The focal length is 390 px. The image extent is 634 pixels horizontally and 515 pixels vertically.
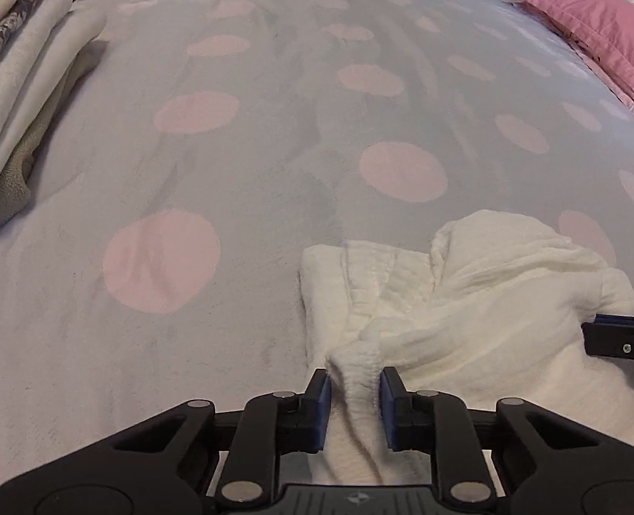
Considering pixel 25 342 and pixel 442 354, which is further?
pixel 25 342

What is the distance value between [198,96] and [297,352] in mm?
242

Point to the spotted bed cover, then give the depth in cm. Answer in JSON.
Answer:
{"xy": [261, 156], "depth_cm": 26.5}

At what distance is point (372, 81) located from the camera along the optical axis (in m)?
0.358

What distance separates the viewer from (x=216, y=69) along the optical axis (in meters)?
0.340

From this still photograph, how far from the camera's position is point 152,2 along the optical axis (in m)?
0.482

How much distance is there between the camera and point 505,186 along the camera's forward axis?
0.944 ft

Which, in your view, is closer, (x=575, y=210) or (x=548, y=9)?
(x=575, y=210)

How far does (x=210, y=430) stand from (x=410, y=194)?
21.3 centimetres

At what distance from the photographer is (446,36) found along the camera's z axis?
50.3 cm

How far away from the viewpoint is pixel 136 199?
0.749 ft

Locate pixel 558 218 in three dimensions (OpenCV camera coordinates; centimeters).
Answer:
(19.7, -3.6, 27.7)

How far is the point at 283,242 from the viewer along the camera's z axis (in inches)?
8.69

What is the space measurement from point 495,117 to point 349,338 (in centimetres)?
32.6

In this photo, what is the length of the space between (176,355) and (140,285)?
0.046 m

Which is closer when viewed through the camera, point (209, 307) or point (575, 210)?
point (209, 307)

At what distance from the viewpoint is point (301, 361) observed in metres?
0.179

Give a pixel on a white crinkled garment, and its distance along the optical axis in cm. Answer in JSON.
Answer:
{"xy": [490, 313], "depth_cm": 14.9}

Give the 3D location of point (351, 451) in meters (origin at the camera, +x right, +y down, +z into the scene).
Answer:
(0.011, 0.070, 0.129)
